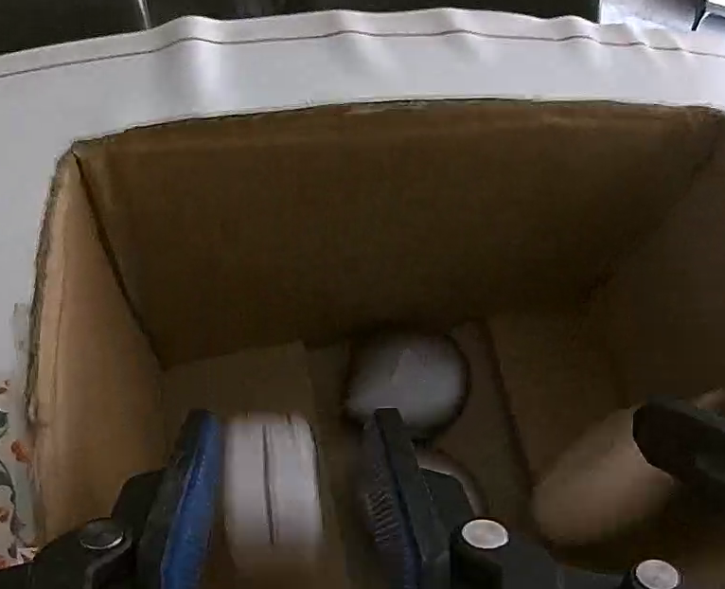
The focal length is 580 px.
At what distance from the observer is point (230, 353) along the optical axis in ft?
0.865

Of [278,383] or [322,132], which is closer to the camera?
[322,132]

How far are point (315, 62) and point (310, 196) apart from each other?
26.9 centimetres

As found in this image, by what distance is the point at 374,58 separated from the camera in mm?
424

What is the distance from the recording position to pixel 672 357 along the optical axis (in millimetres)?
240

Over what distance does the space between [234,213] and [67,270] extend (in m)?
0.068

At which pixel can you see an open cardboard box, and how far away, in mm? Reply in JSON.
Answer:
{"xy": [391, 205], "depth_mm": 198}

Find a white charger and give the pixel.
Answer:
(271, 493)

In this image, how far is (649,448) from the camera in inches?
4.98

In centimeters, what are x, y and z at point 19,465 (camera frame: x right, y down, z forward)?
(-16.1, 8.3, 23.4)

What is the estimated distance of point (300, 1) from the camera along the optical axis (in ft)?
2.019

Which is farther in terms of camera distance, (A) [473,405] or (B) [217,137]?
(A) [473,405]

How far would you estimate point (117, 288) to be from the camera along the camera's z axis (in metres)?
0.189

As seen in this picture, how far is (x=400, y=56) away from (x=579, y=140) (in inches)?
11.11

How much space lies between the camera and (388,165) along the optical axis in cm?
18.1

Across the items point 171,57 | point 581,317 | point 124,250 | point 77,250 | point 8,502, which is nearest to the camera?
point 77,250

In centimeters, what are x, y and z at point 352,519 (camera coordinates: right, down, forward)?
(-0.3, 9.7, 23.9)

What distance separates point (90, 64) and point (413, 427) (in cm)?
36.2

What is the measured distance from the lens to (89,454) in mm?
124
